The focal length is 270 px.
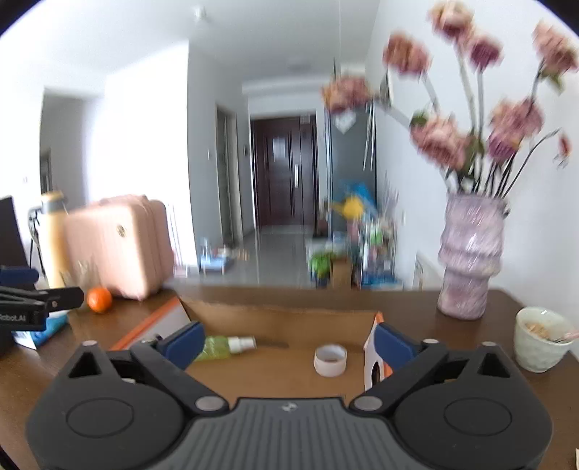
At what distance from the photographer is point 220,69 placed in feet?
9.874

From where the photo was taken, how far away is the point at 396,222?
1920 millimetres

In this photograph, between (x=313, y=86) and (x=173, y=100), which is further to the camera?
(x=313, y=86)

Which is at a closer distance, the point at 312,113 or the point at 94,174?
the point at 94,174

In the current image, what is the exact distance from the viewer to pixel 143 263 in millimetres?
544

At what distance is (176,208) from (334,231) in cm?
181.6

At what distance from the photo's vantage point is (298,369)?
0.358 m

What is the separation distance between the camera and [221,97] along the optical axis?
3.183 m

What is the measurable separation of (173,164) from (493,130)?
292.3 cm

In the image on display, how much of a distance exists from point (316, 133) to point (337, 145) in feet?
5.995

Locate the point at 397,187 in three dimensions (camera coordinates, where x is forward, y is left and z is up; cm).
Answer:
(189.3, -81.4, 56.1)

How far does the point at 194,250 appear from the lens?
288.4cm

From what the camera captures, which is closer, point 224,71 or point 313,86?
point 224,71

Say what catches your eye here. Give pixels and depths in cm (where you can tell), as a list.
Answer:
- open brown cardboard box [290, 318]: 39.6 cm
- orange fruit [98, 299]: 50.0 cm
- white cup [539, 340]

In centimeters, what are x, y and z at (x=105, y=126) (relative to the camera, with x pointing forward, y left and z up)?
(253.6, 239.8, 174.5)

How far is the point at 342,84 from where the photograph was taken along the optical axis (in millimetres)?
309

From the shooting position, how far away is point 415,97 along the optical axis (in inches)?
46.88

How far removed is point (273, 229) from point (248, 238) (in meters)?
0.649
